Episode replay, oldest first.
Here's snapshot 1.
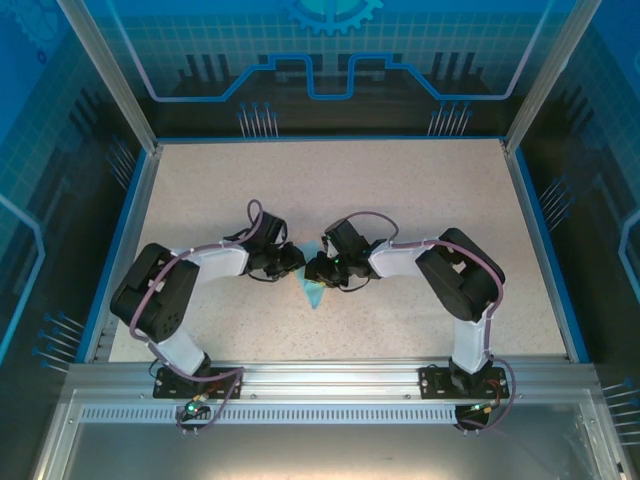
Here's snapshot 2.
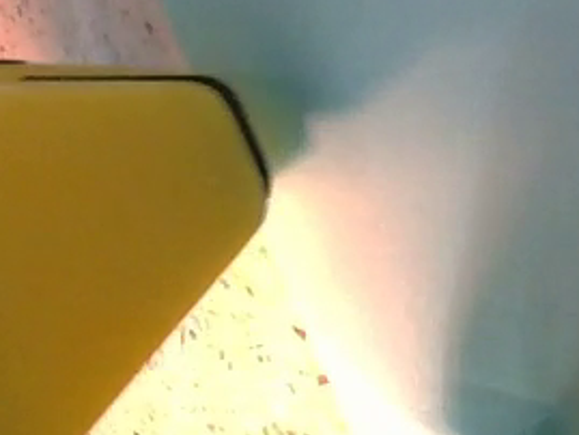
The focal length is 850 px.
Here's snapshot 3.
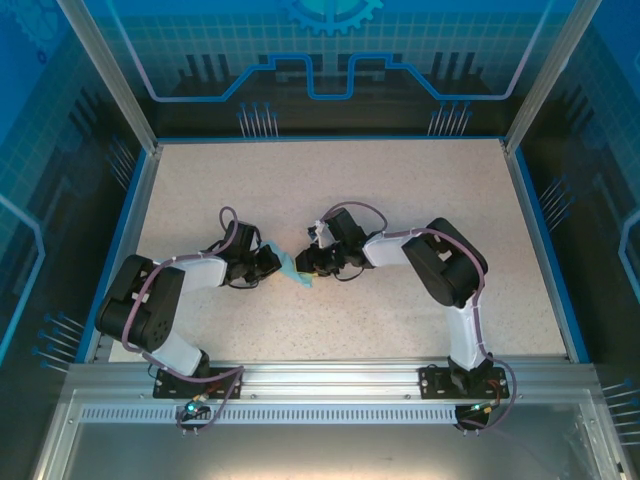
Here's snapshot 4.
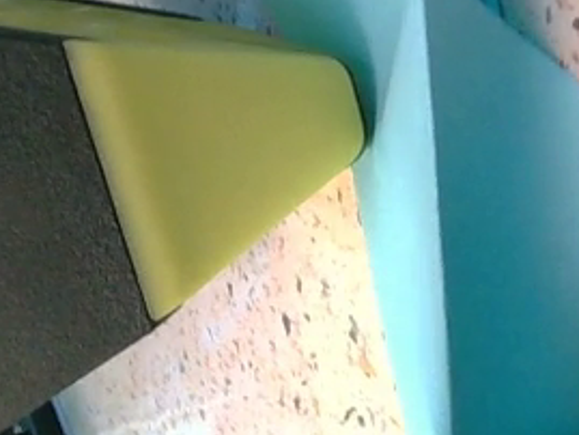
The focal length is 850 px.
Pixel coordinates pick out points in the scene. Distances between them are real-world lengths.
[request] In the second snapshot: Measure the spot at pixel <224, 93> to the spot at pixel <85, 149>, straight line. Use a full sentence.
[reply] The distance of the spot at pixel <224, 93> from the spot at pixel <85, 149> is about 2.0cm.
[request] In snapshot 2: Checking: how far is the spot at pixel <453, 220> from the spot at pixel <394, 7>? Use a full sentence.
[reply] As the crow flies, the spot at pixel <453, 220> to the spot at pixel <394, 7> is 2.3cm.
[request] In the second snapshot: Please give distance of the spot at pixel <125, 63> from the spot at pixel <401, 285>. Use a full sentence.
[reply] The spot at pixel <125, 63> and the spot at pixel <401, 285> sit about 6.4cm from each other.
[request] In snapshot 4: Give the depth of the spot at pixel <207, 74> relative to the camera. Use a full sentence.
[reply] Along the camera's viewing axis, the spot at pixel <207, 74> is 10.6cm out.
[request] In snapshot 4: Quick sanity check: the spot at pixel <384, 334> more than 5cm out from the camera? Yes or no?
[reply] yes
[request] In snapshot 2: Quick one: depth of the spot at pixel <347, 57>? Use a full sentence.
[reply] Along the camera's viewing axis, the spot at pixel <347, 57> is 9.4cm out.
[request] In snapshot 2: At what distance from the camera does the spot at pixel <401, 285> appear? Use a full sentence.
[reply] Looking through the camera, the spot at pixel <401, 285> is about 10.1cm away.
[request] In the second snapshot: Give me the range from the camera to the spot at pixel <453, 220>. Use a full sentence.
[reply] From where the picture was taken, the spot at pixel <453, 220> is about 8.9cm away.
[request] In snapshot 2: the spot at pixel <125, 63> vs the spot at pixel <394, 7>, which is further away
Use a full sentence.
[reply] Of the spot at pixel <125, 63> and the spot at pixel <394, 7>, the one sitting further away is the spot at pixel <125, 63>.
